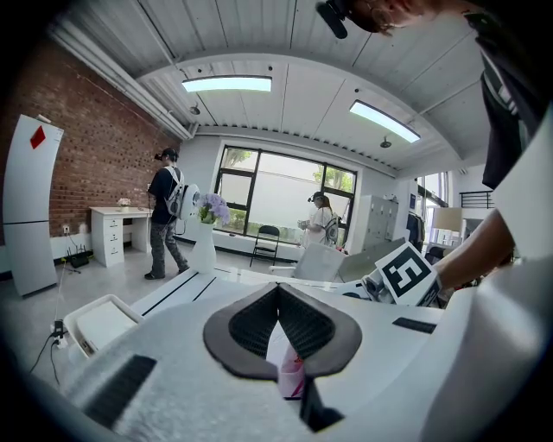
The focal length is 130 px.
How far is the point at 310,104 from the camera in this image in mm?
1636

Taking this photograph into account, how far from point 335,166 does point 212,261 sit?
356.6 centimetres

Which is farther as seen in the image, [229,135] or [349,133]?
[229,135]

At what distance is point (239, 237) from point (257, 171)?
1662 mm

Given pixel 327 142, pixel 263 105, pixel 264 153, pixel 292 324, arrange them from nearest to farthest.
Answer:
1. pixel 292 324
2. pixel 263 105
3. pixel 327 142
4. pixel 264 153

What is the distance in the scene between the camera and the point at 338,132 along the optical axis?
2.18 metres

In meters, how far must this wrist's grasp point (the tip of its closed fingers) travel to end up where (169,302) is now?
0.38

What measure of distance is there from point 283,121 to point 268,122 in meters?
0.33

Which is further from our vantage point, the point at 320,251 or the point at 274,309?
the point at 320,251

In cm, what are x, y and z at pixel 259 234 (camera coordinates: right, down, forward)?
(-38.8, 36.9, 303.3)

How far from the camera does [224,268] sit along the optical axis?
0.55 metres

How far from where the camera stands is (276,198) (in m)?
3.14

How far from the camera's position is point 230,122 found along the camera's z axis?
2.42 metres

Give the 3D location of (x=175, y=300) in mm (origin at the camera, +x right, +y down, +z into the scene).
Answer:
(-279, 230, 273)

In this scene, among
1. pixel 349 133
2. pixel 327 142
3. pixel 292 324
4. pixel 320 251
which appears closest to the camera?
pixel 292 324

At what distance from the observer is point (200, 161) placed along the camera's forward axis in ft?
8.91

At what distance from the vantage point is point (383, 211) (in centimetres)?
247.5

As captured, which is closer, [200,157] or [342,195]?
[200,157]

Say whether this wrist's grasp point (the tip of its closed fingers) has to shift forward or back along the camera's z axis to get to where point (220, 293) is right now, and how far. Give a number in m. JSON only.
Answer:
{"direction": "forward", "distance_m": 0.259}

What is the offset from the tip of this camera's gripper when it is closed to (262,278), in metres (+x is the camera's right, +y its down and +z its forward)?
(-0.068, 0.206, 0.422)

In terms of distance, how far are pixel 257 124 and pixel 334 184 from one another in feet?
7.71

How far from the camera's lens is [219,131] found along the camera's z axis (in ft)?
8.43

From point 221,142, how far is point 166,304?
3.39m

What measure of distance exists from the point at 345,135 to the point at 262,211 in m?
2.51

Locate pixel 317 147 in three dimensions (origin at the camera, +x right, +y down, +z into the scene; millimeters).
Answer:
(947, -1643, 2684)

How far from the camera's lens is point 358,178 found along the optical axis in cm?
303.9

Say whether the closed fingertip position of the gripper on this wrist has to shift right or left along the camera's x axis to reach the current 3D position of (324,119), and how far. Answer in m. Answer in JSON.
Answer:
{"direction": "right", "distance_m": 0.860}
